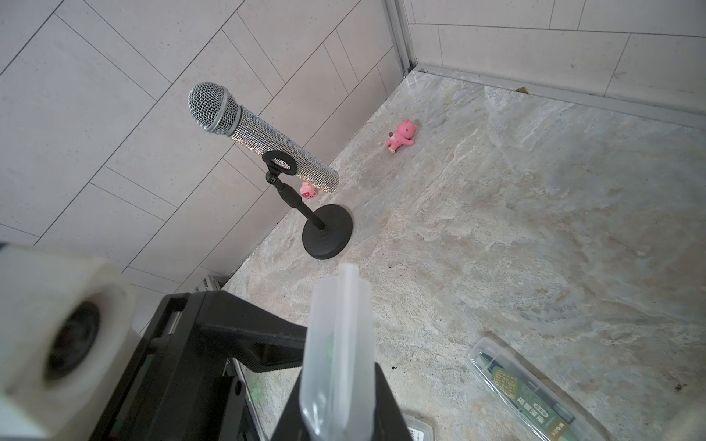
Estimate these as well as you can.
What's the camera's distance to the point at 126,167, in inches? Tell me briefly.
It's about 17.7 inches away.

What's the camera's distance to the point at 430,71, in inches? Tell me briefly.
It's about 22.5 inches away.

What's the camera's distance to the point at 51,140, in inches? Tell me briefly.
It's about 15.1 inches away.

What's the camera's distance to the point at 395,74, in inches? Tell me briefly.
It's about 25.0 inches away.

